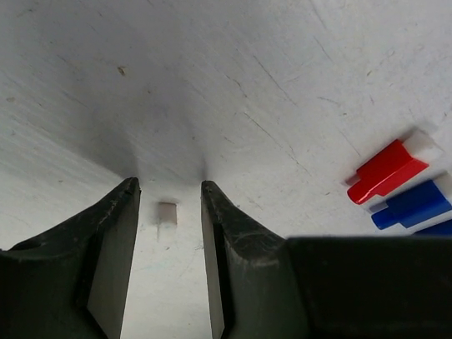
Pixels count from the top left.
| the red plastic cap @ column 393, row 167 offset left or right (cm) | 10 to the right |
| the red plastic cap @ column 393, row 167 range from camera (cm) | 14 |
